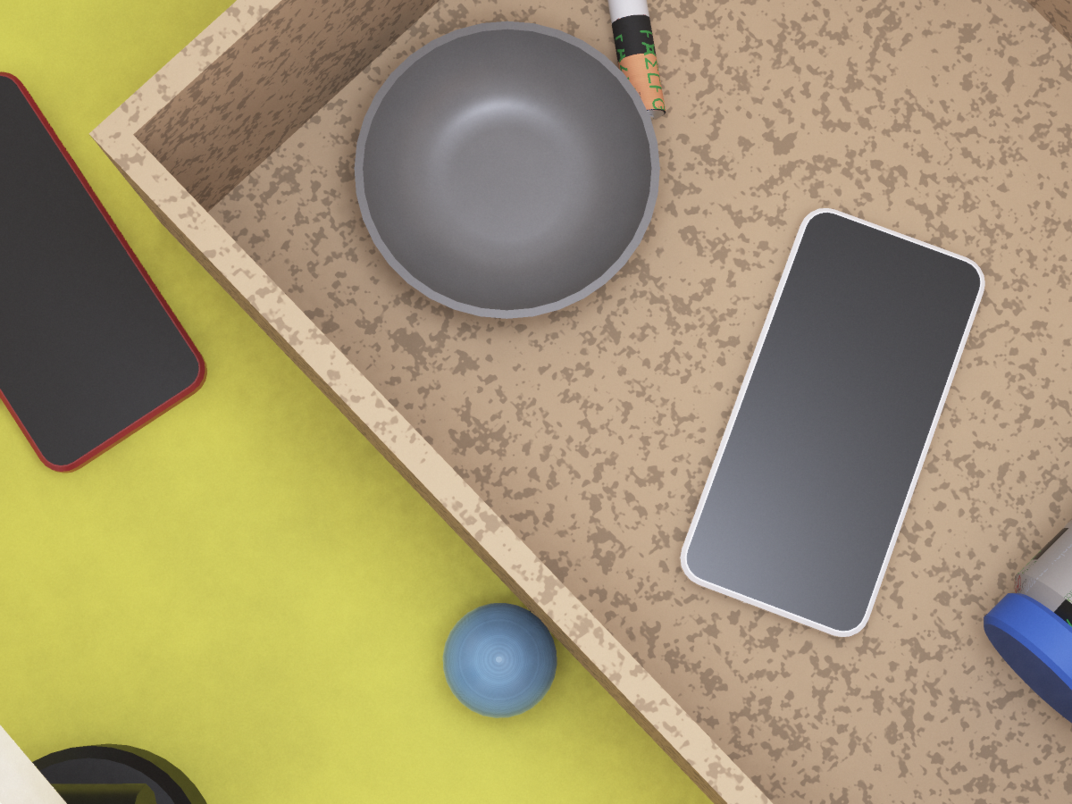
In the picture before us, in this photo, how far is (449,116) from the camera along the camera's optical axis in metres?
0.736

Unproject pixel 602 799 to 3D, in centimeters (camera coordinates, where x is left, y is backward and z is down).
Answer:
(-2.4, -70.9, 14.1)

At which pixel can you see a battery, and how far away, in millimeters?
(637, 52), 730 millimeters

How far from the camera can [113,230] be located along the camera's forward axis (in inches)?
28.76

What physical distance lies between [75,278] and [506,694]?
21.9 centimetres

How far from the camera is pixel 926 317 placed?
72.2 centimetres

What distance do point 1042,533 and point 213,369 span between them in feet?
1.002

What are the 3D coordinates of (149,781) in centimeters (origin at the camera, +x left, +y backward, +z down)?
(13.0, -67.6, 12.8)

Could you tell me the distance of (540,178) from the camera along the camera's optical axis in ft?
2.409

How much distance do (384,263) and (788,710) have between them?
21.7 centimetres

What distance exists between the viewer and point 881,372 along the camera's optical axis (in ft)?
2.361

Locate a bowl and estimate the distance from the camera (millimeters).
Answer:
[506,170], 735 millimeters

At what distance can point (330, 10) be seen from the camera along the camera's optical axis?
2.190 ft

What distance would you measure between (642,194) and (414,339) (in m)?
0.098

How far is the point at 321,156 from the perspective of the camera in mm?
740

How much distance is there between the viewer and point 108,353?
0.724m
